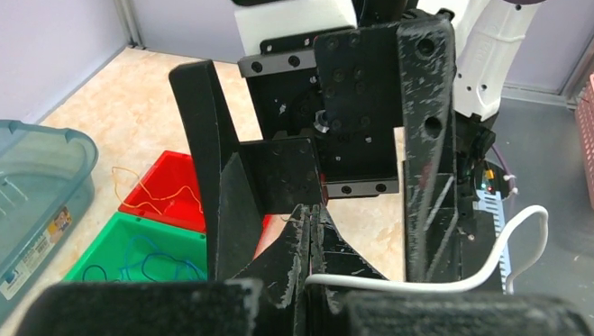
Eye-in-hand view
Operator: In the actual world, point column 397, row 91 is how far from point column 216, row 85? Measure in cm.
Robot: 8.6
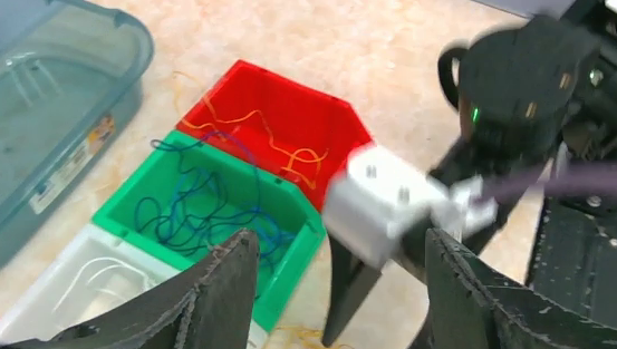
Operator: In the actual world, point column 460, row 172 is how far from point column 564, row 302? Measure in cm.
Robot: 28.4
